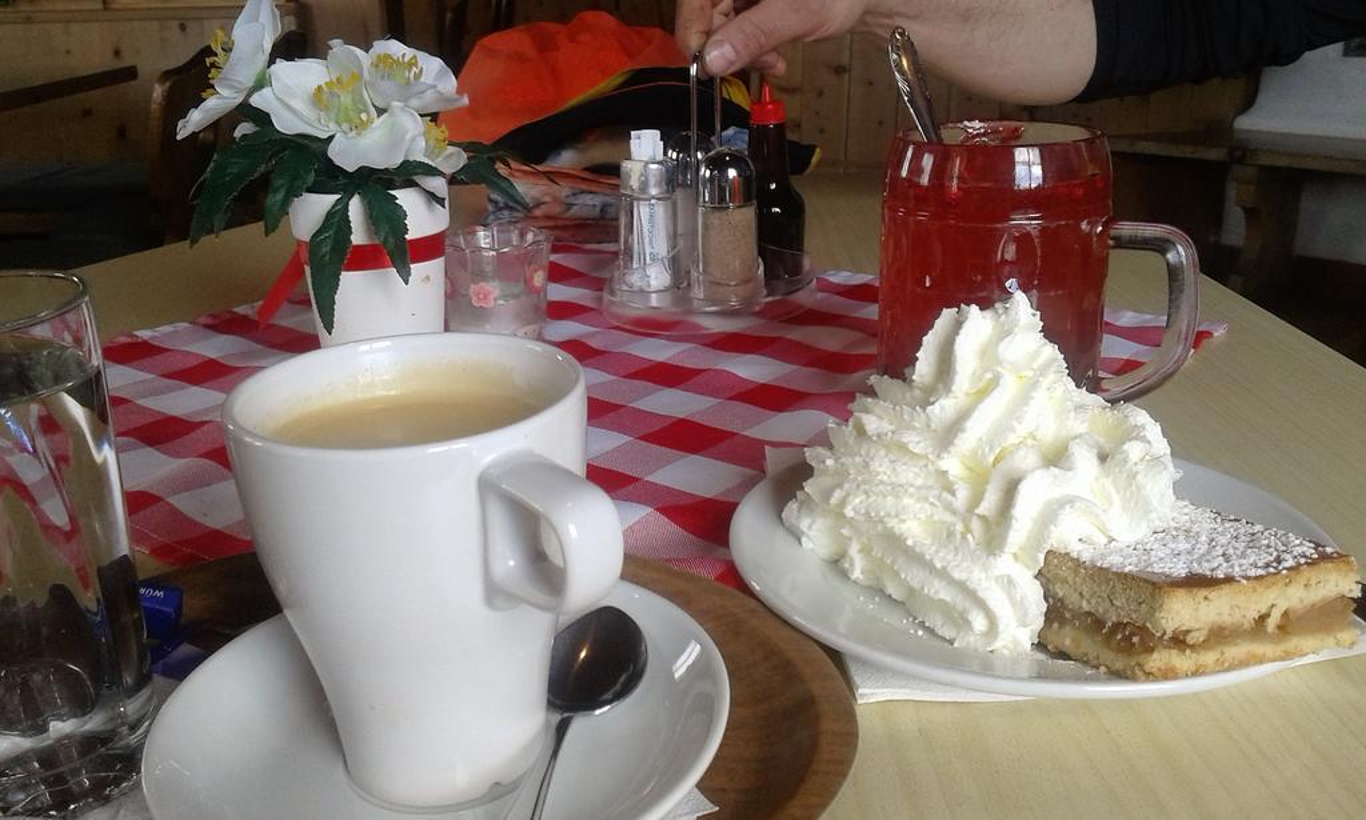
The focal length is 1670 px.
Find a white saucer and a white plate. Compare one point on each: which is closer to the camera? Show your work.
White saucer: at (302, 766), depth ≈ 43.6 cm
White plate: at (931, 652), depth ≈ 48.3 cm
Depths: 43.6 < 48.3
Answer: white saucer
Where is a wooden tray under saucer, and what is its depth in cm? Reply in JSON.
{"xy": [755, 652], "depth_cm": 48.0}
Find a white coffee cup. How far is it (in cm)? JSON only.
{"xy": [428, 559], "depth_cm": 39.8}
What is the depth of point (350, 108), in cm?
69.1
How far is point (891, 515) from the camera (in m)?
0.528
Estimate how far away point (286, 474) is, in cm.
39.4
